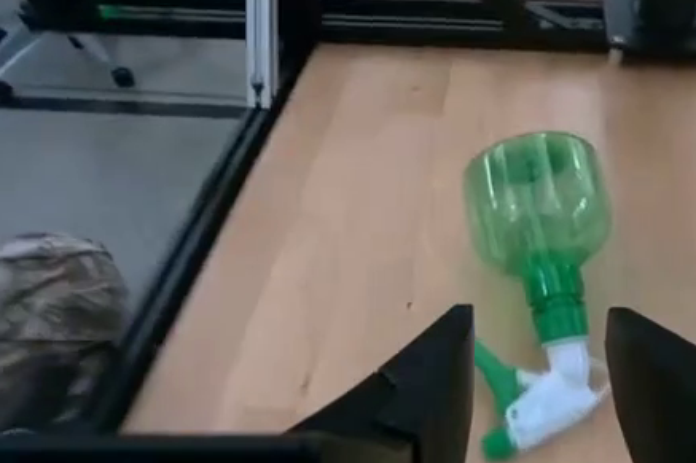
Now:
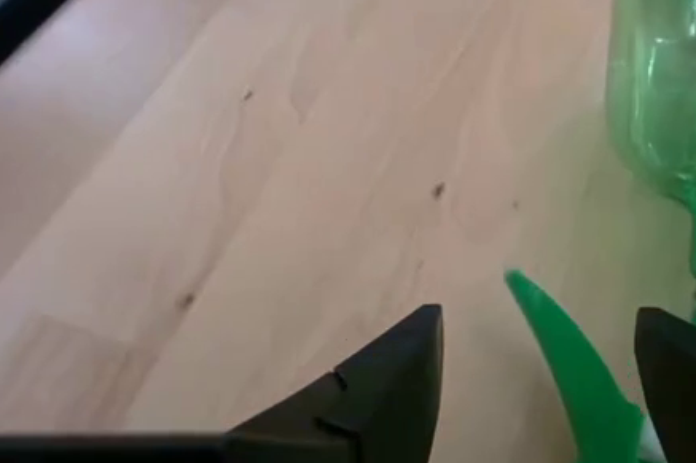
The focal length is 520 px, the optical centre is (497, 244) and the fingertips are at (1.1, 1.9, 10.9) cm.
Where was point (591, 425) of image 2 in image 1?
[494, 378]
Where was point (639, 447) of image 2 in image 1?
[517, 382]
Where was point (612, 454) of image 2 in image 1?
[507, 390]
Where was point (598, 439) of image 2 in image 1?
[498, 383]
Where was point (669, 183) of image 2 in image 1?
[509, 267]
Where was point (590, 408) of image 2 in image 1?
[494, 375]
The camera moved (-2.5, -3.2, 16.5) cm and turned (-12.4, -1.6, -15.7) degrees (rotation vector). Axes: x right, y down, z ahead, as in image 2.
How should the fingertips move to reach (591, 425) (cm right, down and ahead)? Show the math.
Same point in image 1: (494, 378)
Lens distortion: small
Corrected for the turn = (494, 378) rotated by (12.4, 1.6, 15.7) degrees = (488, 260)
Parallax in y = 260 - 425 = -165 px
Pixels from centre = 260 - 244 = 16 px
Depth = (focal length * move down - pixels from centre * move ahead) / parallax = (520 * (-3.2) - 16 * 16.5) / (-165) = (-1664 - 264) / (-165) = -1928 / (-165) = 11.7 cm
Right of the camera = (x - centre x) * depth / focal length = (591 - 497) * 11.7 / 520 = 2.1 cm
Down from the camera = (y - centre y) * depth / focal length = (425 - 244) * 11.7 / 520 = 4.1 cm
Offset = (right, down, depth) - fingertips = (2.1, 4.1, 11.7) - (1.1, 1.9, 10.9) = (1.0, 2.2, 0.8) cm
If I closed now, would that point be between the fingertips? no
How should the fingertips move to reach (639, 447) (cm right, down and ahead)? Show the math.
Same point in image 1: (517, 382)
Lens distortion: small
Corrected for the turn = (517, 382) rotated by (12.4, 1.6, 15.7) degrees = (509, 270)
Parallax in y = 270 - 447 = -177 px
Pixels from centre = 270 - 244 = 26 px
Depth = (focal length * move down - pixels from centre * move ahead) / parallax = (520 * (-3.2) - 26 * 16.5) / (-177) = (-1664 - 429) / (-177) = -2093 / (-177) = 11.8 cm
Right of the camera = (x - centre x) * depth / focal length = (639 - 497) * 11.8 / 520 = 3.2 cm
Down from the camera = (y - centre y) * depth / focal length = (447 - 244) * 11.8 / 520 = 4.6 cm
Offset = (right, down, depth) - fingertips = (3.2, 4.6, 11.8) - (1.1, 1.9, 10.9) = (2.1, 2.7, 0.9) cm
If I closed now, would that point be between the fingertips? no
